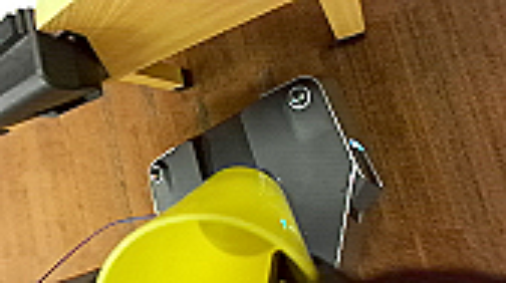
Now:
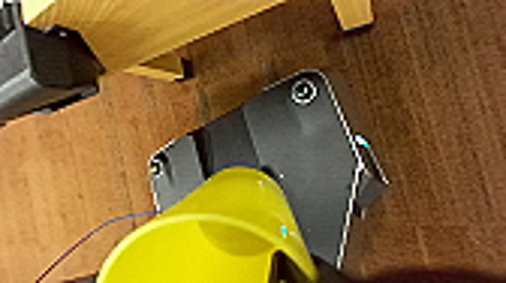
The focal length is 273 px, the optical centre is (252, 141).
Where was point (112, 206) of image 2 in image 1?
[112, 215]
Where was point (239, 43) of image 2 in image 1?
[237, 52]
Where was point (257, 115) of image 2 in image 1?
[255, 121]
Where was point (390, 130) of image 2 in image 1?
[384, 136]
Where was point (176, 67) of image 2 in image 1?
[175, 76]
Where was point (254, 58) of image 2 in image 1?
[251, 67]
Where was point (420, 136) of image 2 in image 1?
[414, 141]
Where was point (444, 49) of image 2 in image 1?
[434, 56]
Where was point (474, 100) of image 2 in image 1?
[465, 106]
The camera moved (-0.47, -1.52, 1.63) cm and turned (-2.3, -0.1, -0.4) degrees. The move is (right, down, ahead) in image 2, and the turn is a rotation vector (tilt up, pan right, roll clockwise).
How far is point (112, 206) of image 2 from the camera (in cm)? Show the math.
In image 1: (112, 215)
Lens distortion: small
Without the rotation = (112, 215) rotated by (2.3, 0.1, 0.4) degrees = (114, 202)
Parallax in y = 202 - 206 = -4 px, too small to triangulate
Depth by eye ≈ 146.8 cm
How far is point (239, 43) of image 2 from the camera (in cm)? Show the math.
In image 1: (237, 52)
Lens distortion: small
Without the rotation = (237, 52) rotated by (2.3, 0.1, 0.4) degrees = (238, 40)
Parallax in y = 40 - 43 = -3 px, too small to triangulate
Depth by eye ≈ 101.0 cm
